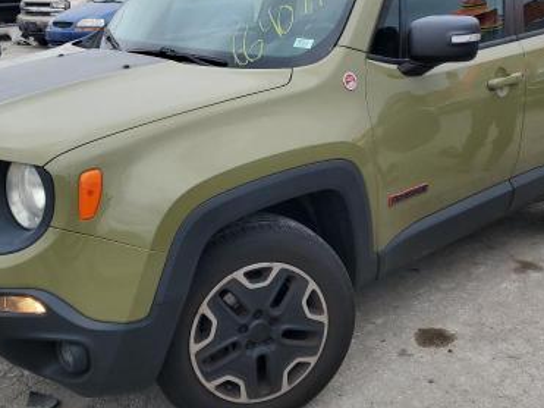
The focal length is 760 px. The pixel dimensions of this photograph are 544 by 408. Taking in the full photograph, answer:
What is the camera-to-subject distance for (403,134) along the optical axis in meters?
3.08

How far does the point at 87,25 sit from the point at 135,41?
8049mm

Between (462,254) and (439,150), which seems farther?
(462,254)

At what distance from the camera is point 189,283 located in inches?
96.7

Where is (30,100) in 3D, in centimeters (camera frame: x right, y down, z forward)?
(-85, -36, 262)

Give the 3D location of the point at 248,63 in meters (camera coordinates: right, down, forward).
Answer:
(-0.09, -0.55, 2.94)

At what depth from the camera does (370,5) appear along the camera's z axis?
9.92 ft

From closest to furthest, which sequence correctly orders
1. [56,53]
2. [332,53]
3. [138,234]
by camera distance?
[138,234]
[332,53]
[56,53]

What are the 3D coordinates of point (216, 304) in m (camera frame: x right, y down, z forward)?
(-0.19, 0.34, 2.60)

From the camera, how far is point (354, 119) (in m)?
2.89

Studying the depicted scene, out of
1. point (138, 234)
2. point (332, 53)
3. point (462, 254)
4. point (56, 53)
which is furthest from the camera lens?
point (462, 254)

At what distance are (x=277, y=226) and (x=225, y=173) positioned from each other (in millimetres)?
338

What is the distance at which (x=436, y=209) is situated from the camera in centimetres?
337

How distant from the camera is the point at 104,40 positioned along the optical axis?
11.8 feet

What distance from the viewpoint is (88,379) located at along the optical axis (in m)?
2.40

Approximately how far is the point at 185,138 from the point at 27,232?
575 mm

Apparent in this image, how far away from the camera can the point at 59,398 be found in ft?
9.97

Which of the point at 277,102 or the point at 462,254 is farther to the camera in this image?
the point at 462,254

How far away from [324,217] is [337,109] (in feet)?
1.43

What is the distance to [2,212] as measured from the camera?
2.44 meters

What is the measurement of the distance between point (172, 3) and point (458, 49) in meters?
1.40

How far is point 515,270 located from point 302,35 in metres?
2.04

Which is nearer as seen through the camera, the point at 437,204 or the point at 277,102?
the point at 277,102
